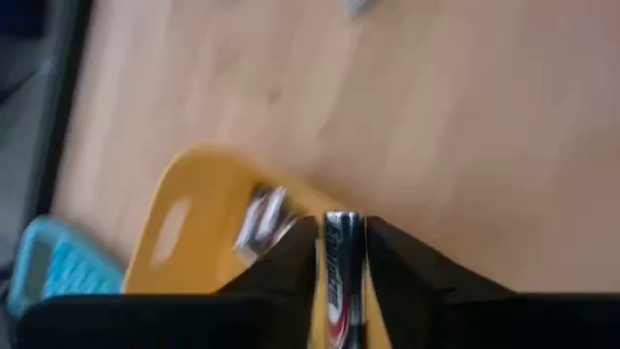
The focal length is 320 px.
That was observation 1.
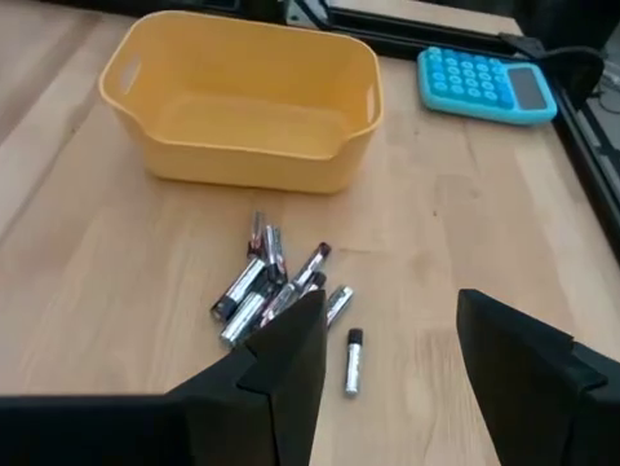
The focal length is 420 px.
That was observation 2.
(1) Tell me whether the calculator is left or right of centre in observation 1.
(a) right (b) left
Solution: (b) left
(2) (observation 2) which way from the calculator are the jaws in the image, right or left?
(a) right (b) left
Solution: (b) left
